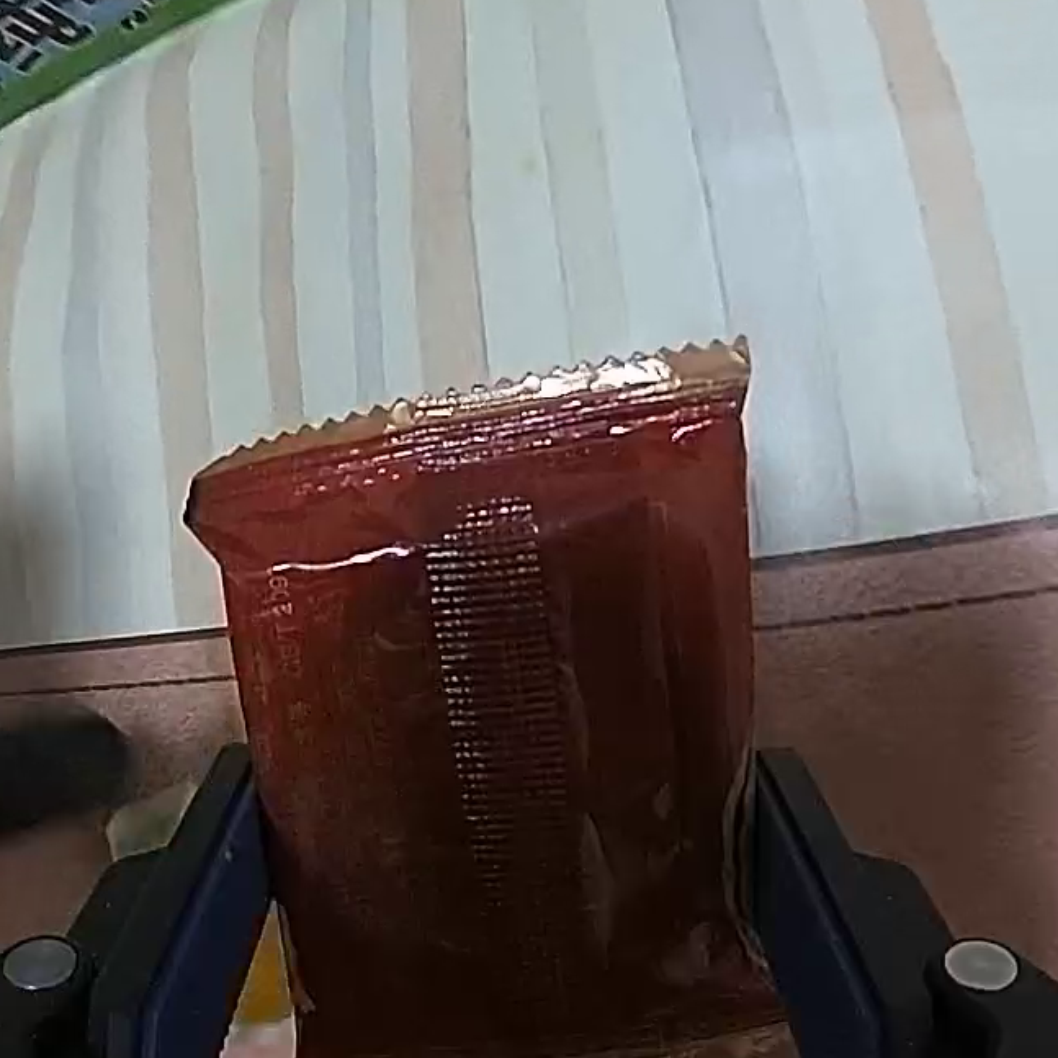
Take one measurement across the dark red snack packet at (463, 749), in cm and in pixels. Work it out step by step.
Actual size ≈ 5.5 cm
Endpoints: (260, 789), (751, 694)
Size in pixels = sqrt((751 - 260)^2 + (789 - 694)^2) = 500 px
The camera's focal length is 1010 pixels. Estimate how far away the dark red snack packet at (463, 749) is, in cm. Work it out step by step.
Depth = focal length * actual size / size in pixels = 1010 * 5.5 / 500 = 11.1 cm
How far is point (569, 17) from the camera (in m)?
0.210
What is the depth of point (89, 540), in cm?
24.5
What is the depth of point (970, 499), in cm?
16.5
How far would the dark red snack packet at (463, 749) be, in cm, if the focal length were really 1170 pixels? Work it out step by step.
Depth = focal length * actual size / size in pixels = 1170 * 5.5 / 500 = 12.9 cm
